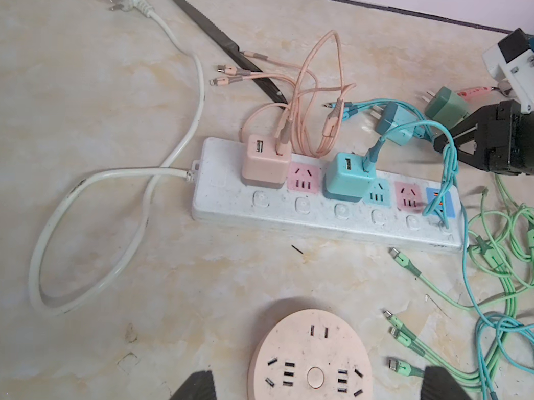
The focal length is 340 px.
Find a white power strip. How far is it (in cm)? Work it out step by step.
Position in the image: (387, 219)
Edge pixels: (196, 177), (458, 220)
Size in pixels = √((458 − 196)² + (220 − 177)²) = 266 px
True size ≈ 29.1 cm
Depth = focal length × true size ÷ size in pixels = 340 × 29.1 ÷ 266 = 37.2 cm
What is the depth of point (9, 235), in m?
0.277
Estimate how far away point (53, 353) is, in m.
0.254
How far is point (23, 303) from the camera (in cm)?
26.1
